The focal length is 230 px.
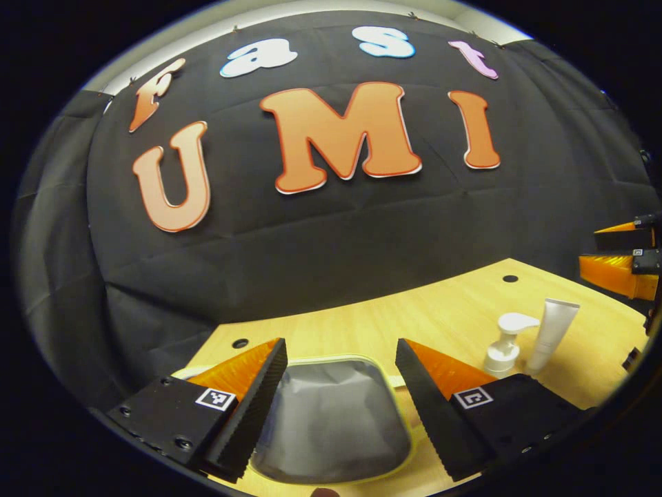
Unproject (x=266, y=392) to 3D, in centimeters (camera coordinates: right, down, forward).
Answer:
(-3.5, 8.6, 9.0)

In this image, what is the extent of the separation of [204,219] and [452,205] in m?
0.70

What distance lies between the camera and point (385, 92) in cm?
43.5

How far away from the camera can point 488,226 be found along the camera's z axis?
1.899 ft

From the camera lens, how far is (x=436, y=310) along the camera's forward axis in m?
0.52

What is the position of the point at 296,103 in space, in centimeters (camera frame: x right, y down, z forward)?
(-9.0, -41.5, 43.9)

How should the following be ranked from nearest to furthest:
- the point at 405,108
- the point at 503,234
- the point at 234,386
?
the point at 234,386 < the point at 405,108 < the point at 503,234

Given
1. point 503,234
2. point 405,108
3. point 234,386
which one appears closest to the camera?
point 234,386

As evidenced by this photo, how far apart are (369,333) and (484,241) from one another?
19.38 inches

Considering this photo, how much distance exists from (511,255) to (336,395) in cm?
77.4

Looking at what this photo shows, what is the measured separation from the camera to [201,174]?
1.563 ft

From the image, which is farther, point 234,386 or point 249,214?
point 249,214

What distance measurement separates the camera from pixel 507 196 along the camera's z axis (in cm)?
54.4

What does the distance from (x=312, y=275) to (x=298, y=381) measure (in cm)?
33.0

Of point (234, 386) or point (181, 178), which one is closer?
point (234, 386)

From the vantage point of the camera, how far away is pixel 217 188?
0.50 metres

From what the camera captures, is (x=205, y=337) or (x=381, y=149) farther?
(x=205, y=337)

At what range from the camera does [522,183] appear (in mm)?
525

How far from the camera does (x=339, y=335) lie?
0.54 m

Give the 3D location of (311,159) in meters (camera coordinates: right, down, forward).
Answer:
(-0.049, -0.245, 0.494)

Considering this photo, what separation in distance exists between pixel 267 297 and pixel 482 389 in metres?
0.62

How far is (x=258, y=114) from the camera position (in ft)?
1.46

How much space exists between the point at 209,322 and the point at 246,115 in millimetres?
722
